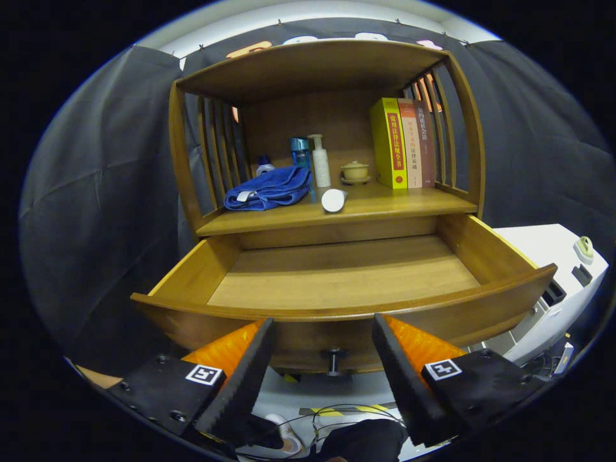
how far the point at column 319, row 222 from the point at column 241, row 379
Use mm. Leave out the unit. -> 308
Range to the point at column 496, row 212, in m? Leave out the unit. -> 0.798
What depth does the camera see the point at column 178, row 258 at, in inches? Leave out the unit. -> 33.1
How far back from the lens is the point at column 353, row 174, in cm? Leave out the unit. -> 57.2
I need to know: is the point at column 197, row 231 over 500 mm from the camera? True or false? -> false
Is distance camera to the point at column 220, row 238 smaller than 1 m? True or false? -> true
